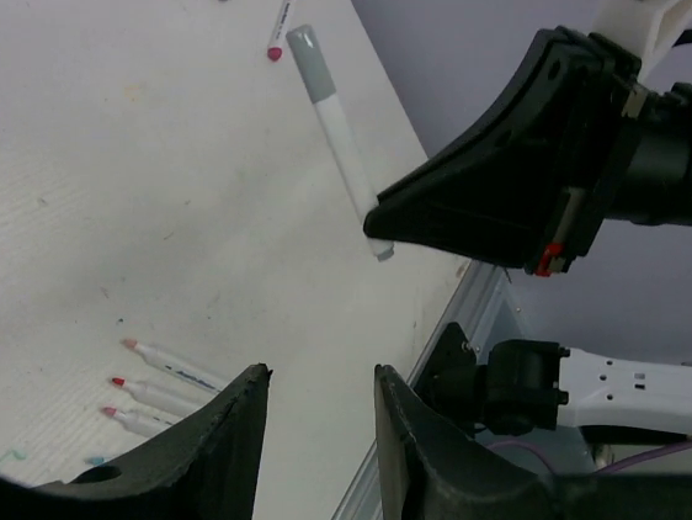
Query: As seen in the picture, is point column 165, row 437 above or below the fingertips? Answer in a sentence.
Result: Point column 165, row 437 appears below the fingertips in the picture.
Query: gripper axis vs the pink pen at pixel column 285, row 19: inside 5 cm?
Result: no
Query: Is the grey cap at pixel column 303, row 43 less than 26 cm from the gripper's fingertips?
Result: yes
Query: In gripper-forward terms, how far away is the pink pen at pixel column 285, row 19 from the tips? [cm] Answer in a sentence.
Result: The gripper's remaining advance to be level with the pink pen at pixel column 285, row 19 is 43.8 cm.
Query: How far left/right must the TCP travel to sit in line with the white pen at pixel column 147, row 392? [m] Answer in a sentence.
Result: The lateral move that lines the hand up with the white pen at pixel column 147, row 392 is 0.125 m left.
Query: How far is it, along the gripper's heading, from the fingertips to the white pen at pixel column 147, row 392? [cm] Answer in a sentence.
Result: The axial distance from the jaws to the white pen at pixel column 147, row 392 is 7.7 cm.
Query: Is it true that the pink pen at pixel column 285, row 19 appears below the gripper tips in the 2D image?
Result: No.
